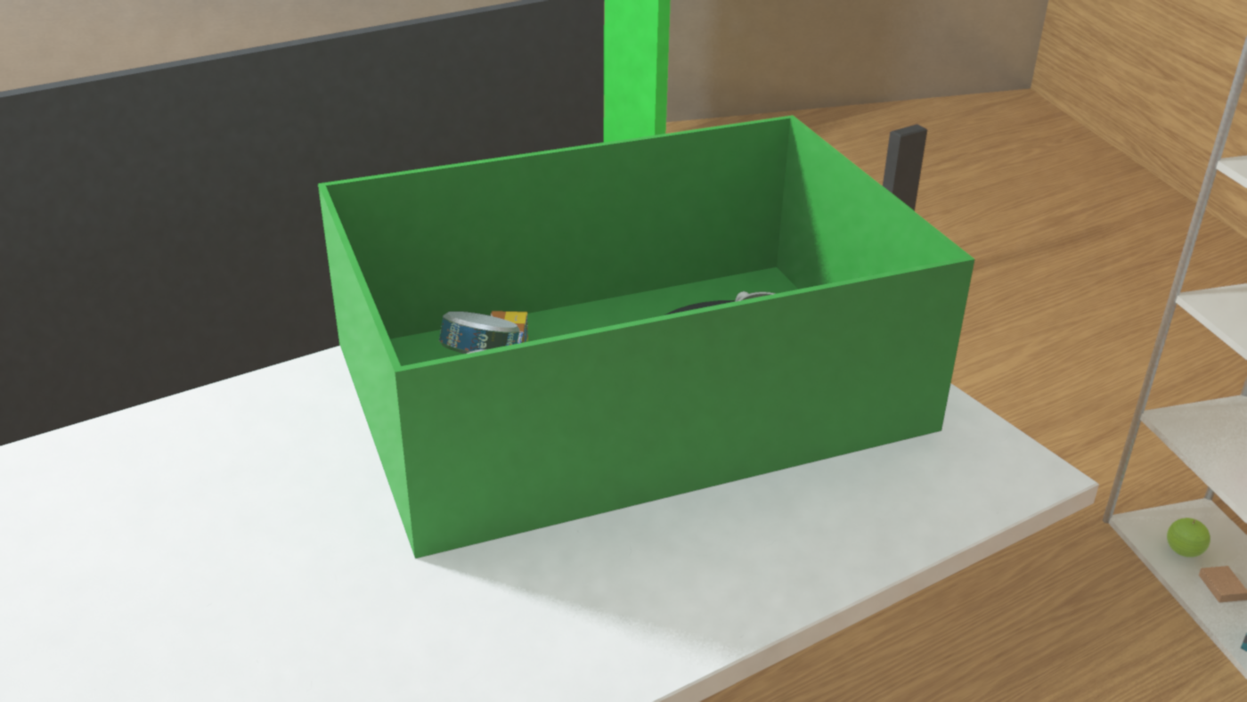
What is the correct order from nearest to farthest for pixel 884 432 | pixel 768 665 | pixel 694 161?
pixel 768 665, pixel 884 432, pixel 694 161

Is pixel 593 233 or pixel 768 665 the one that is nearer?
pixel 768 665

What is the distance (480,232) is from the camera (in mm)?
1488

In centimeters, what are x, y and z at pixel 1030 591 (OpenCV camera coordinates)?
(81.9, 48.4, 248.3)

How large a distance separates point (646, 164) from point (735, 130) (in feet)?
0.403

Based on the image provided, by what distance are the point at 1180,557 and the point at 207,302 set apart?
6.496ft

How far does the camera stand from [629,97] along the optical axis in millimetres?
3870

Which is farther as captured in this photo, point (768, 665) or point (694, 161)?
point (694, 161)

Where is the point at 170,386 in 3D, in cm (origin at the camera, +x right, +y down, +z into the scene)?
(-66.9, 5.2, 182.0)

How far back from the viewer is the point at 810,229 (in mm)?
1569

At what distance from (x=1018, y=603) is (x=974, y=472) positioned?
4.135ft

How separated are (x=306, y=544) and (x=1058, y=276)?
9.341 ft

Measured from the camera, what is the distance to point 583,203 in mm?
1519

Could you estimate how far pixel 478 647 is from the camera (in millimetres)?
1103

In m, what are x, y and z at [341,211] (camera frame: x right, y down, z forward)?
(-0.322, -0.159, 1.408)

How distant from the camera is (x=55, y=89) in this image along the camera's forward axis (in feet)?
5.042

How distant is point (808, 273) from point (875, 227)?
18.9 centimetres

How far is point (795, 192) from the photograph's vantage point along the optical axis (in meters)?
1.589

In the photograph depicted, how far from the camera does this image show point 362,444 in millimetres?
1348

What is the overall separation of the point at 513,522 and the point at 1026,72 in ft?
13.409

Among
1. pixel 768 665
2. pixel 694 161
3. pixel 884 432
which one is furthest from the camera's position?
pixel 694 161

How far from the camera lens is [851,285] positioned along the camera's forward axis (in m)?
1.218
